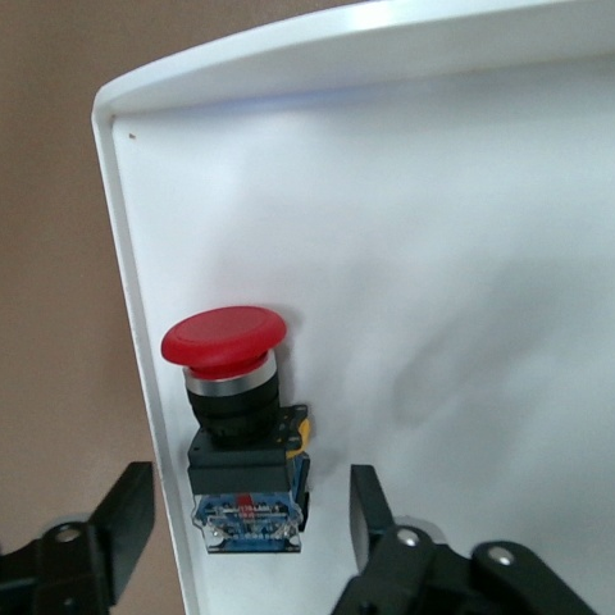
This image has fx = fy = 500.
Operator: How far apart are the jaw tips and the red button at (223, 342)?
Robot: Distance is 0.051 meters.
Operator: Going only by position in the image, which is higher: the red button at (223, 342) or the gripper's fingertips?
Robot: The red button at (223, 342) is higher in the image.
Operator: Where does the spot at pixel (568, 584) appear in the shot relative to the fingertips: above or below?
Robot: The spot at pixel (568, 584) appears below the fingertips in the shot.
